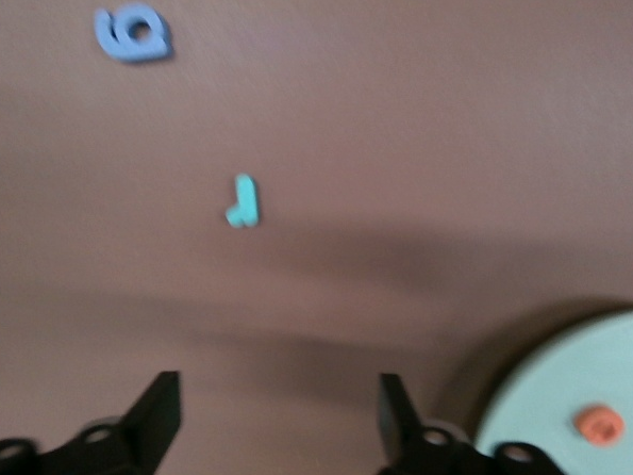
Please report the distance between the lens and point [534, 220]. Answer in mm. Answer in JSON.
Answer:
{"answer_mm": 236}
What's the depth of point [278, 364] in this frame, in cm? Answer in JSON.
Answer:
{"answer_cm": 25.2}
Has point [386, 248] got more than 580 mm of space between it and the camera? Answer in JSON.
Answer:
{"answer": false}
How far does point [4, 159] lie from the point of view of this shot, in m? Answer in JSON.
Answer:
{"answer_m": 0.219}
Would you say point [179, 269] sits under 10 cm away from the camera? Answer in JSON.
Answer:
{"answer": false}
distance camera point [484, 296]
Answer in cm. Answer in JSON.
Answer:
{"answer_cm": 24.6}
